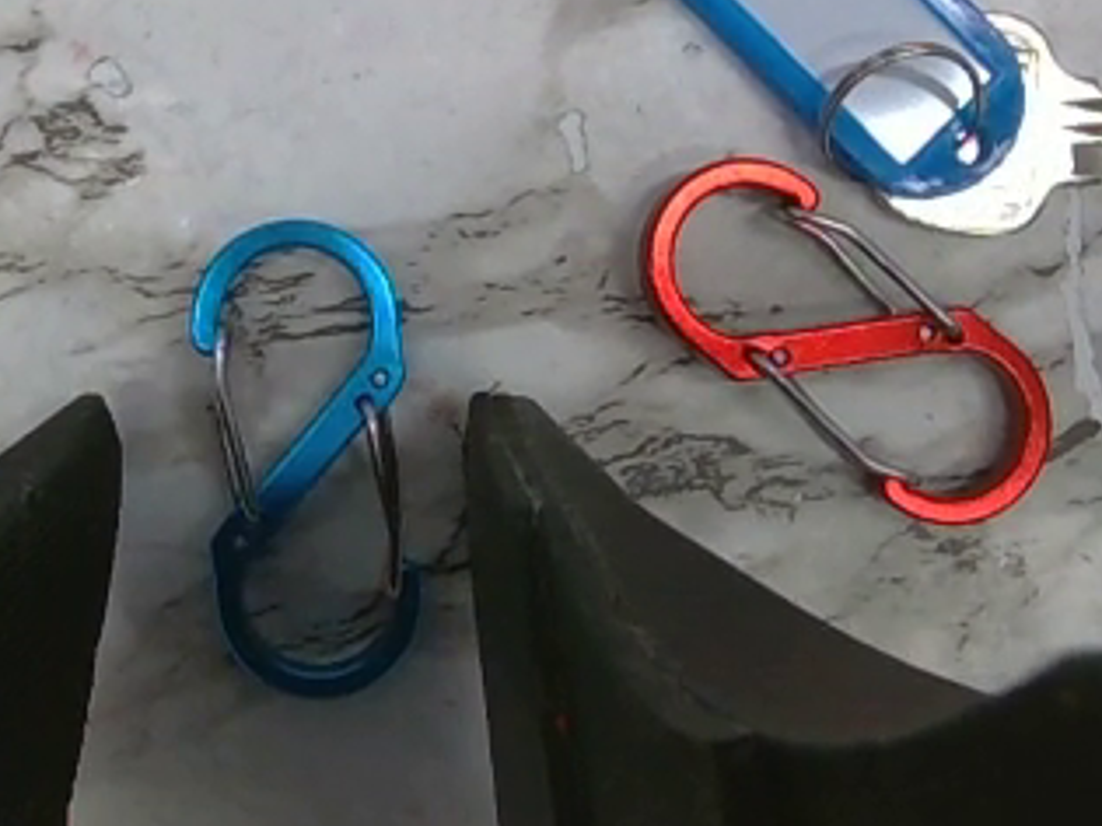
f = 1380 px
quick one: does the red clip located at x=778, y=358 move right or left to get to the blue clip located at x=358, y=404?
Left
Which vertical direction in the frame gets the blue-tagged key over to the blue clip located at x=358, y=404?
Down
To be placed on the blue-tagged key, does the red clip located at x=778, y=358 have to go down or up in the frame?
Up
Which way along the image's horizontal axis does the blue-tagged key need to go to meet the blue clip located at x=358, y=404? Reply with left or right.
Left
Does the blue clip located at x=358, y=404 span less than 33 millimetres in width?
Yes
